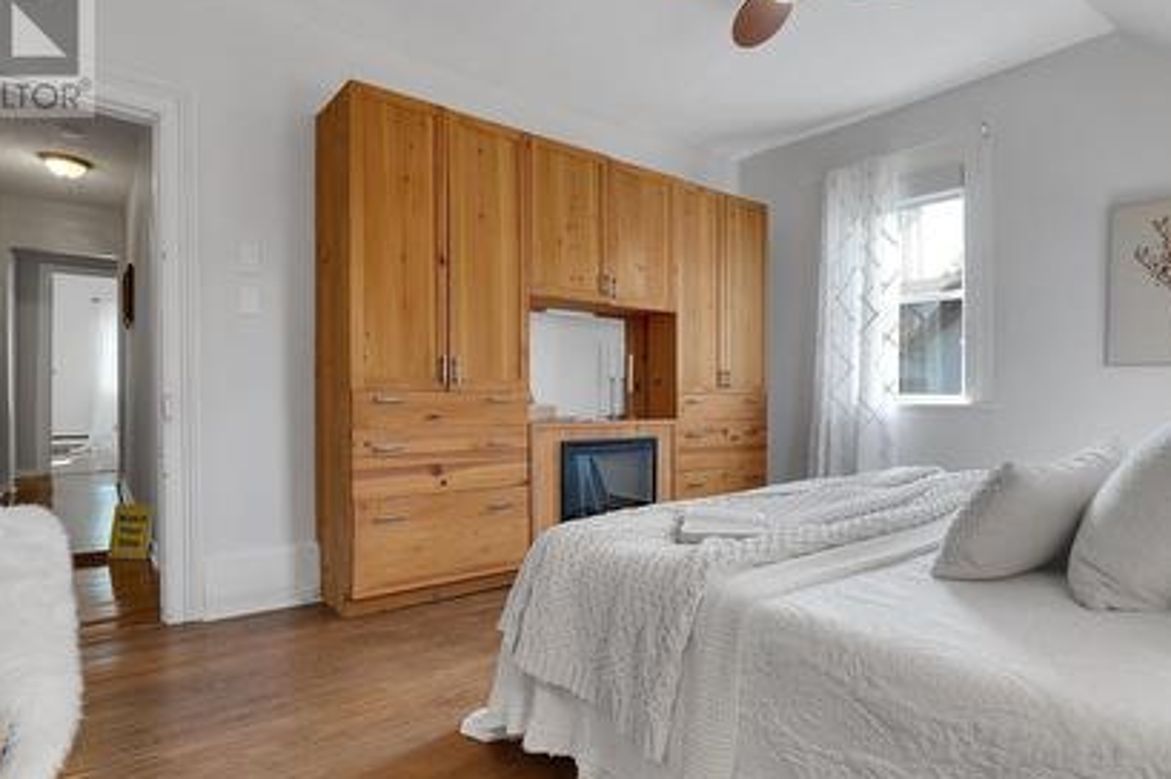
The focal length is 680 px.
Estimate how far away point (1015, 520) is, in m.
1.33
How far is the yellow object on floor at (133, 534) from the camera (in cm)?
393.6
